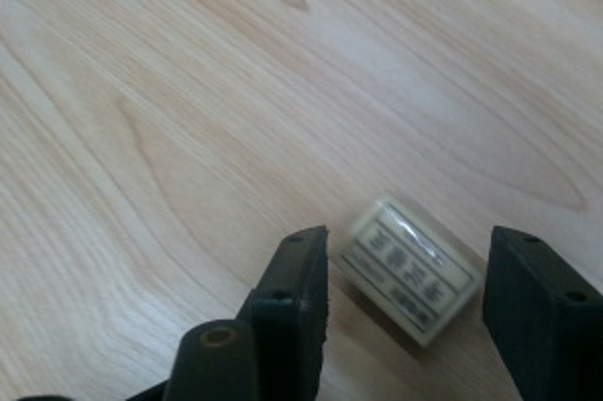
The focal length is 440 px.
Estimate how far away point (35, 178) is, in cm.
13.0
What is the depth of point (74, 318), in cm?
12.3
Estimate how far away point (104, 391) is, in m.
0.12
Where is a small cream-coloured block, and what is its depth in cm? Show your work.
Position in the image: (406, 271)
Edge pixels: (355, 222), (455, 315)
Apparent size = sqrt((455 - 355)**2 + (315 - 222)**2) = 137 px
True size ~ 3.5 cm
Depth = focal length * true size / apparent size = 440 * 3.5 / 137 = 11.2 cm
